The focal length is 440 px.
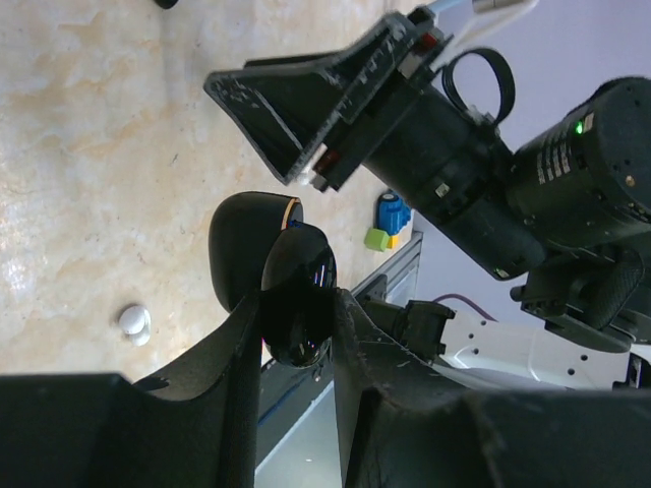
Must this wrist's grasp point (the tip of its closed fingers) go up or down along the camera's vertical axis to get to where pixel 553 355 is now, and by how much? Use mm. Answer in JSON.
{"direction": "down", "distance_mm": 99}

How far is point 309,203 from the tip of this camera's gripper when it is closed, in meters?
0.33

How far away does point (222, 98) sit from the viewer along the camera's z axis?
0.824ft

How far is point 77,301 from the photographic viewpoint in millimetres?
249

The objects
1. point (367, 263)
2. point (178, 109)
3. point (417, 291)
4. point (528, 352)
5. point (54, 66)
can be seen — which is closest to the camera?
point (54, 66)

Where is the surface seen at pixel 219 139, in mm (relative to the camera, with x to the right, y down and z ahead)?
(-81, -79, 328)

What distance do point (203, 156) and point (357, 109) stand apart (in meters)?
0.15

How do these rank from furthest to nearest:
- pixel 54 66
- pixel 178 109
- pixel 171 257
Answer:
pixel 171 257, pixel 178 109, pixel 54 66

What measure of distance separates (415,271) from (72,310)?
760 mm

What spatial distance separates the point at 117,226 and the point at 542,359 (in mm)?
443

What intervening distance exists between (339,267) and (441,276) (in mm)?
412

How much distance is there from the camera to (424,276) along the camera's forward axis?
94.8cm

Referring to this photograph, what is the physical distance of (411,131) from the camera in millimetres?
224

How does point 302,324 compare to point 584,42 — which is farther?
point 584,42

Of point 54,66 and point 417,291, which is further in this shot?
point 417,291

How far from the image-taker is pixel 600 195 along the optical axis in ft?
0.56

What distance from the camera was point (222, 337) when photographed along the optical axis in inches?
3.98

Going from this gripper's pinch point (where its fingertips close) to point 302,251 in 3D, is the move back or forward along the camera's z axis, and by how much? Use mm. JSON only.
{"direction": "back", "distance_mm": 23}

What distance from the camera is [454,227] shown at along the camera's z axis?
0.24 m

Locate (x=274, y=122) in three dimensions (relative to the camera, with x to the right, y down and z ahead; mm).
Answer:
(-29, -68, 244)

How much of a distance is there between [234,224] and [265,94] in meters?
0.12

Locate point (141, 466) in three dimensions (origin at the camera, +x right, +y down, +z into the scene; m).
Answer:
(-0.017, 0.020, 0.039)

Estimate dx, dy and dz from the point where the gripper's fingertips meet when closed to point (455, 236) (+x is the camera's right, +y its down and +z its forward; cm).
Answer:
(8.0, -2.4, 9.6)

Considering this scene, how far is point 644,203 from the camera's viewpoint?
0.16 metres

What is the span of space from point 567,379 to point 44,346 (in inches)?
18.46

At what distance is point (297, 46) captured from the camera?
1.281 ft
